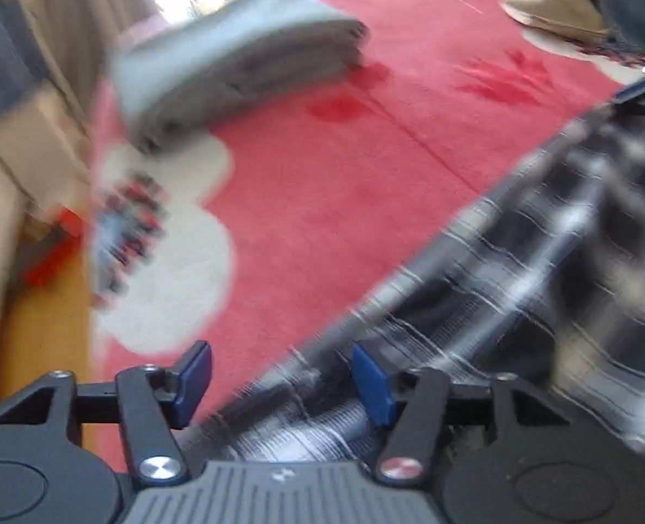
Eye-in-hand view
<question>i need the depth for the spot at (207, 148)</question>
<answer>323 mm</answer>
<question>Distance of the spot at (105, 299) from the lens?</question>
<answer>261 mm</answer>
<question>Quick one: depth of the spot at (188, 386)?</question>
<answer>103 mm</answer>
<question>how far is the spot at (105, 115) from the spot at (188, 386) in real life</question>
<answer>472 mm</answer>
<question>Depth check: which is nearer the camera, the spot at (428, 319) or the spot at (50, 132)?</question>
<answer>the spot at (428, 319)</answer>
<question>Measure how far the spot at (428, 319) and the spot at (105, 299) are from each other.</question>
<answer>216 mm</answer>
